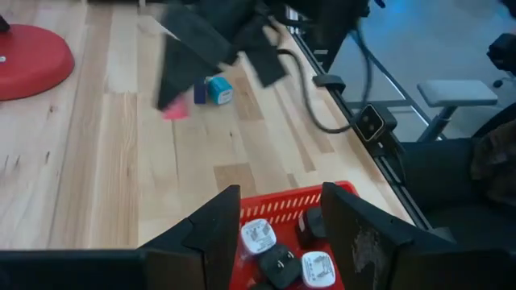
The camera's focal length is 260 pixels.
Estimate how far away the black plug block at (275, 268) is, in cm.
22.9
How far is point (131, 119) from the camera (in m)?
0.35
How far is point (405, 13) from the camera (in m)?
3.37
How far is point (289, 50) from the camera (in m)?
0.54
